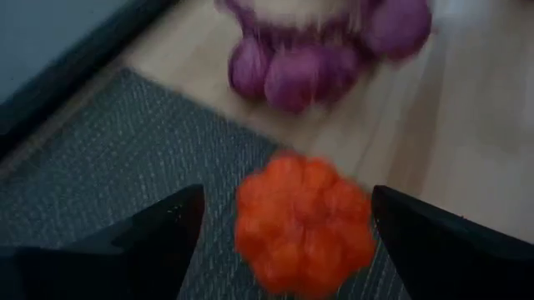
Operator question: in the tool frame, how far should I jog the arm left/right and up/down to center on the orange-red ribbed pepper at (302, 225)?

6 millimetres to the right and 23 millimetres down

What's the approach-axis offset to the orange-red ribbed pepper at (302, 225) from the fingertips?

15 millimetres

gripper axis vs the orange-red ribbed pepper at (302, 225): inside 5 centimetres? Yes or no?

yes

